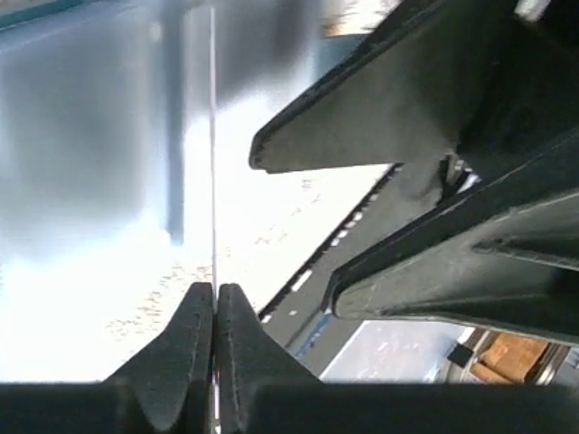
<question>Camera distance of the spot at x=69, y=319? Round it.</question>
<answer>18 centimeters</answer>
<question>what is distance of the spot at x=148, y=274 to the camera
Round it.</question>
<answer>21 centimeters</answer>
<question>How far back from the lens is the spot at x=353, y=195? Round it.</question>
<answer>33 centimeters</answer>
<question>What depth does the camera see the spot at x=145, y=291 at? Round it.</question>
<answer>21 centimeters</answer>
<question>Where along the depth axis is the spot at x=278, y=172, counting from the camera? Round it.</question>
<answer>19 centimeters</answer>
<question>depth of the spot at x=52, y=291
Round it.</question>
<answer>17 centimeters</answer>
